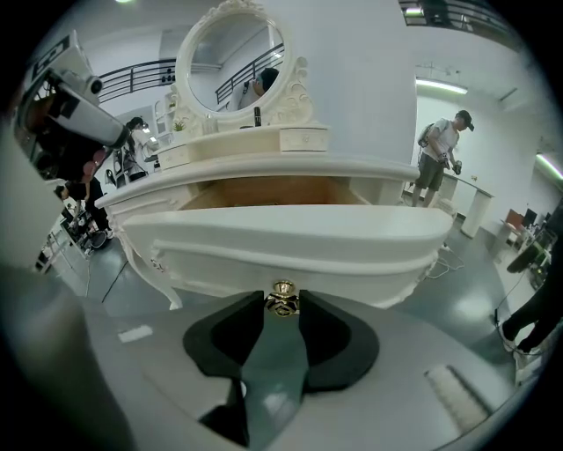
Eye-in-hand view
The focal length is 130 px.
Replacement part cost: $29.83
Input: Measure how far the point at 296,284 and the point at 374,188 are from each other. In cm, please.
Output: 24.7
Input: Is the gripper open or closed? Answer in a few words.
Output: Closed around a knob
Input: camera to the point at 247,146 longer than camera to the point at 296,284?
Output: yes
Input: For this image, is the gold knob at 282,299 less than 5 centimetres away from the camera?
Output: no
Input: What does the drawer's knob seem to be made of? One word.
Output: Metal
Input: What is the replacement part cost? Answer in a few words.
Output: $29.83
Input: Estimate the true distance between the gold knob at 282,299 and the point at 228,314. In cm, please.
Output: 4.7
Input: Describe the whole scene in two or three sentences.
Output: A gripper holds the gold knob of a pulled-out drawer on an ornate white dressing table with a mirror on top. The room has white walls, a grey floor and bright ceiling lights. Several people are around the room, including one in a cap and shorts on the right.
